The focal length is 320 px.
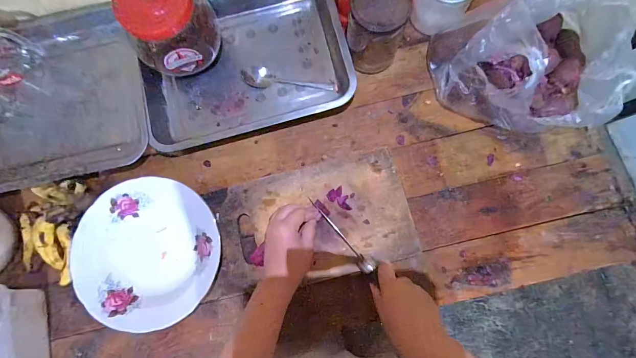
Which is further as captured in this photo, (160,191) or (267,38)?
(267,38)

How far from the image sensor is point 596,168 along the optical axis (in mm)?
508

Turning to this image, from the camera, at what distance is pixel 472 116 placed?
525 millimetres

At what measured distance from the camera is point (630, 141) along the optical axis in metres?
1.172

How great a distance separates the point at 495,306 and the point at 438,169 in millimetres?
933

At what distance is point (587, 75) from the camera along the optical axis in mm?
404

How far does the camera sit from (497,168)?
20.24 inches

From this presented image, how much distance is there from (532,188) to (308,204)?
36.2 centimetres

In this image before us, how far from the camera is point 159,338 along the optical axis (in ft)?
1.607

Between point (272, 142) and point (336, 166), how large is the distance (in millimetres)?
120

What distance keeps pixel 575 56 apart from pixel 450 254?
36.1cm

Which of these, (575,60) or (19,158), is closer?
(575,60)

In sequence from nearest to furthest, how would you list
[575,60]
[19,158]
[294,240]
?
[294,240], [575,60], [19,158]

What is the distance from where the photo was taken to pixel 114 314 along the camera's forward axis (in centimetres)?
45.9

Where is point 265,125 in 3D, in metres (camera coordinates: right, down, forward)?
(-0.089, -0.091, 0.534)

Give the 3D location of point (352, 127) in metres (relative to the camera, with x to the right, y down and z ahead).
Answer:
(0.059, -0.088, 0.537)

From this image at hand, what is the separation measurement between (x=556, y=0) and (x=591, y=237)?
36.7 centimetres

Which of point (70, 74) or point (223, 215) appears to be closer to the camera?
point (223, 215)

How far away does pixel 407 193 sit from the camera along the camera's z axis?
51.3cm

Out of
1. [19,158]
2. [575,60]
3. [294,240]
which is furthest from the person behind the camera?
[19,158]

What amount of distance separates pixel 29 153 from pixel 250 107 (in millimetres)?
411

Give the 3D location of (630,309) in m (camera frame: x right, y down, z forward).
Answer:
(1.150, 0.480, 1.162)

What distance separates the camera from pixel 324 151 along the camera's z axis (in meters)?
0.534
